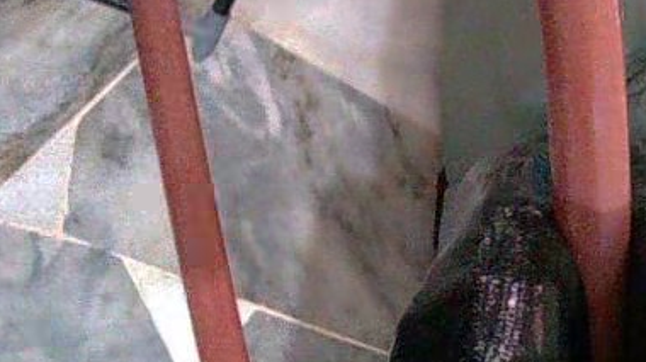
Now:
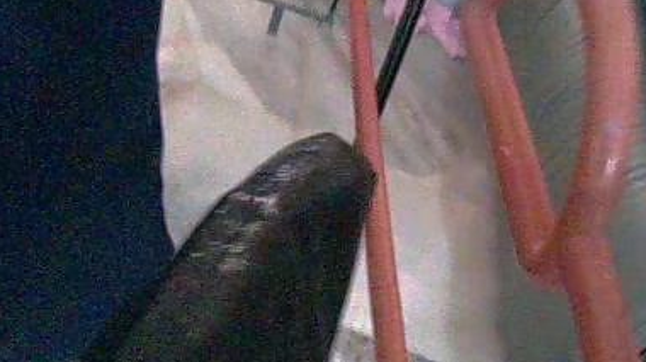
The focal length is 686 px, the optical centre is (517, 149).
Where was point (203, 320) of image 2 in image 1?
on the gripper
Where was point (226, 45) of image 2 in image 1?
out of view
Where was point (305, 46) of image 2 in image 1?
out of view
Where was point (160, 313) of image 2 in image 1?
on the gripper
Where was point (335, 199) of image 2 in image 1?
on the gripper
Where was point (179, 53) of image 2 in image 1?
out of view
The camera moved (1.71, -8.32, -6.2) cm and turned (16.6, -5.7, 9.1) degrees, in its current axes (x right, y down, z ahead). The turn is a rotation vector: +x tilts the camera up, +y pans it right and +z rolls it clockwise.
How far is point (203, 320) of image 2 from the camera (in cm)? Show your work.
Match in image 1: it moves with the camera, so can't triangulate
Depth by eye ≈ 6.1 cm
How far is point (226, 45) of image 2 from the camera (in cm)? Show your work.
Match in image 1: out of view, so can't triangulate
Depth by eye ≈ 114.1 cm
